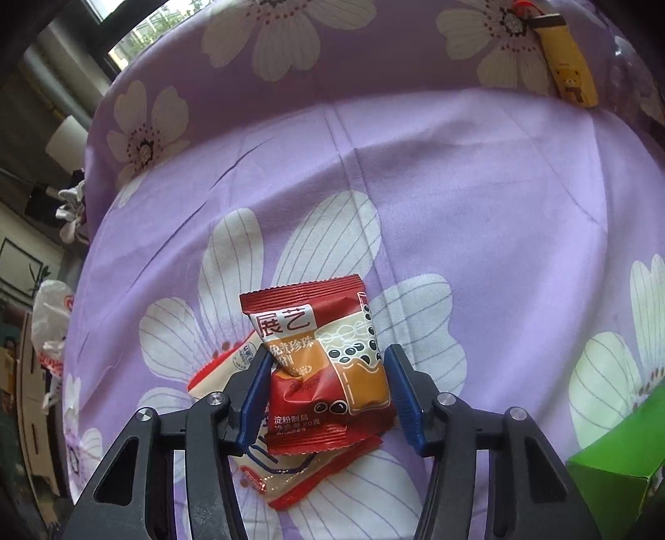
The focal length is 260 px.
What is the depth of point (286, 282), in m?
0.152
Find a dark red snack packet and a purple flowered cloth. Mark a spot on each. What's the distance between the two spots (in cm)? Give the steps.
Dark red snack packet: pixel (328, 385), depth ≈ 9.6 cm
Purple flowered cloth: pixel (278, 143), depth ≈ 21.0 cm
Offset in the image plane ≈ 17.8 cm
Depth offset = 21.0 − 9.6 = 11.4 cm
Total distance = √(offset in the image plane² + depth offset²) = √(17.8² + 11.4²) = 21.1 cm
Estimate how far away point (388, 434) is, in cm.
10.6
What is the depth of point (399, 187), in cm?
15.4
